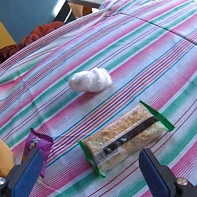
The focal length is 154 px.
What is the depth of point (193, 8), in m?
0.311
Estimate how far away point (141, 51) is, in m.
0.273
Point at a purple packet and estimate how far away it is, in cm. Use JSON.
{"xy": [45, 144], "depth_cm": 19.5}
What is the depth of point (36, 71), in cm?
34.1
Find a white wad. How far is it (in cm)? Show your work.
Pixel: (90, 81)
Edge pixels: (69, 87), (110, 76)
Size in pixels = √((110 − 69)² + (87 − 76)²) = 42 px
Physical size ≈ 6.8 cm
Depth = focal length × physical size ÷ size in pixels = 154 × 6.8 ÷ 42 = 24.9 cm
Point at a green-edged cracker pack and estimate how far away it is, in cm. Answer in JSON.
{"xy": [126, 136], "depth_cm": 17.2}
